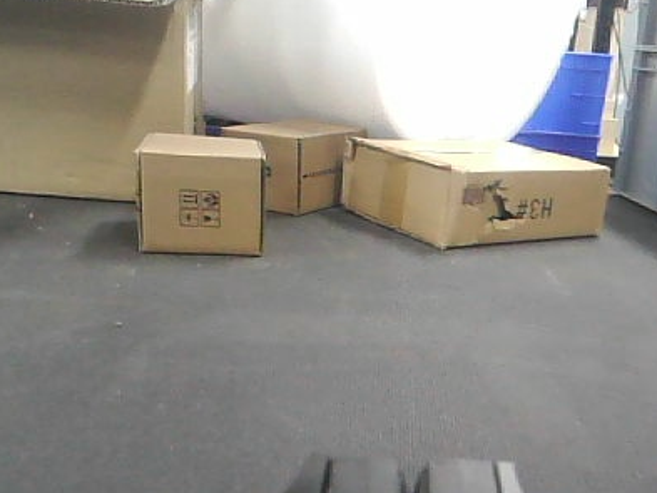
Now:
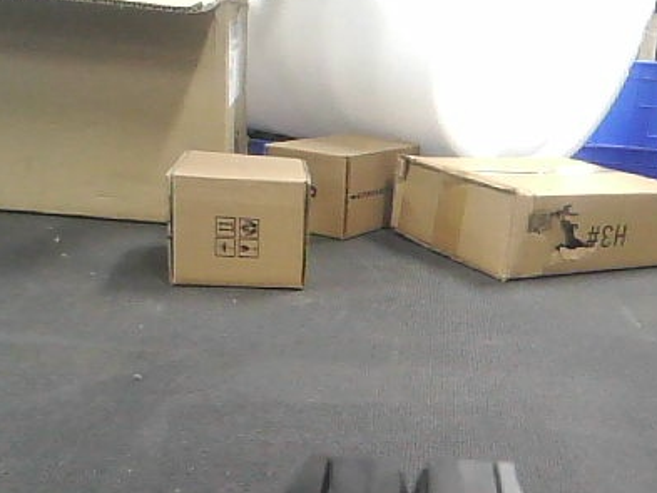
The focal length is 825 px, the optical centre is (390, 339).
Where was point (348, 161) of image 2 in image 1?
[300, 142]
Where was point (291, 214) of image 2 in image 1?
[249, 187]
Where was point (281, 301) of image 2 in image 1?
[242, 266]
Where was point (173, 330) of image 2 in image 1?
[145, 288]
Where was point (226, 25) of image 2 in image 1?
[184, 18]
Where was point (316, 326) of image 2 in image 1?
[274, 285]
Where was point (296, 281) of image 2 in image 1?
[255, 248]
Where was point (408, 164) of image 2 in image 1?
[355, 146]
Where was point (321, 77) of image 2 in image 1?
[274, 67]
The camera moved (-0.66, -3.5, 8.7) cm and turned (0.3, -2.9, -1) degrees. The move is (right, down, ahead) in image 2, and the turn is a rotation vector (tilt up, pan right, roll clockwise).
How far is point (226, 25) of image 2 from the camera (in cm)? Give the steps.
Match in image 1: (184, 18)
Lens distortion: small
Corrected for the turn = (184, 18) rotated by (-0.3, 2.9, 1) degrees = (234, 23)
Parallax in x = 234 − 226 = 8 px, too small to triangulate
Estimated depth ≈ 87.5 cm
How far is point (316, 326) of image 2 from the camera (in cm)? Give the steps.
Match in image 1: (274, 285)
Lens distortion: small
Corrected for the turn = (274, 285) rotated by (-0.3, 2.9, 1) degrees = (317, 288)
Parallax in y = 288 − 326 = -38 px
Pixels from centre = 288 − 339 = -51 px
Depth = (focal length × move down − pixels from centre × move ahead) ÷ parallax = (825 × (-3.5) − (-51) × 8.7) ÷ (-38) = (-2887.5 − (-443.7)) ÷ (-38) = -2443.8 ÷ (-38) = 64.3 cm
